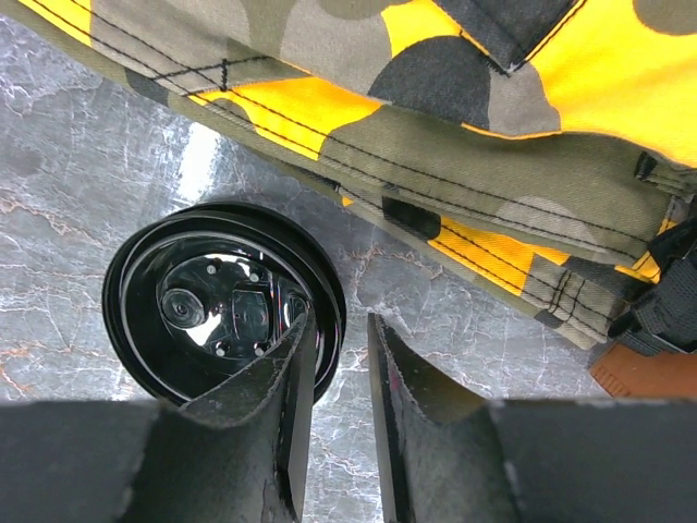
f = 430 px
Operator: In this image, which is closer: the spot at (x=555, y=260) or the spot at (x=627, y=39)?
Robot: the spot at (x=627, y=39)
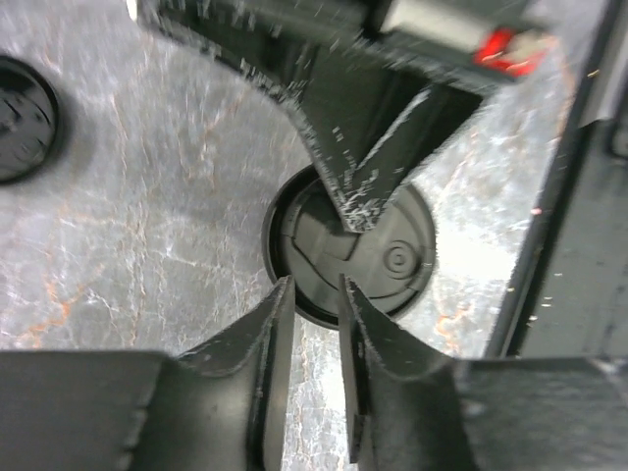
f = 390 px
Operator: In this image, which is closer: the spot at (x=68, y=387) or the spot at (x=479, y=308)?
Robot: the spot at (x=68, y=387)
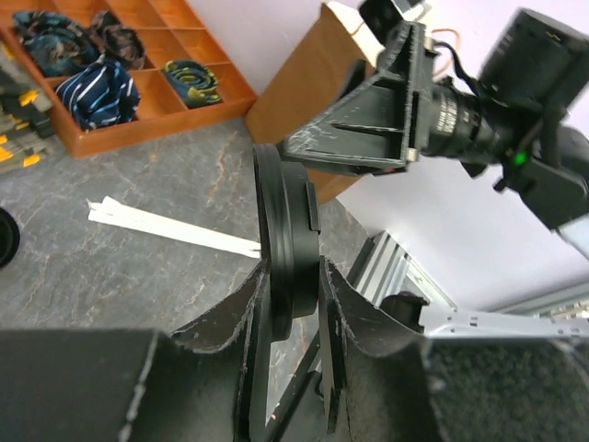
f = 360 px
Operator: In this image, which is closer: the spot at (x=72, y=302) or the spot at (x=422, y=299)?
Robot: the spot at (x=72, y=302)
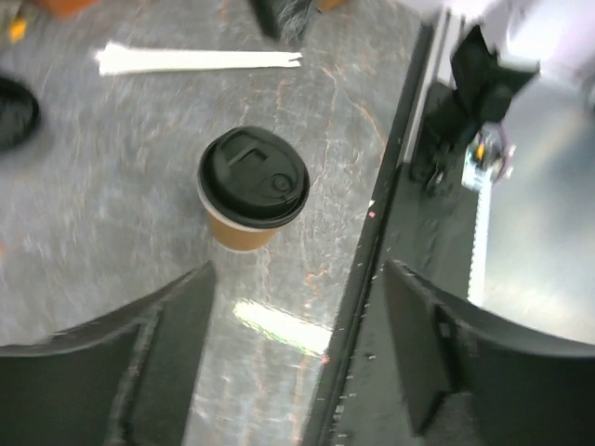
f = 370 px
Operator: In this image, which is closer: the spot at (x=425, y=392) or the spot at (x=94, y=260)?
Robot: the spot at (x=425, y=392)
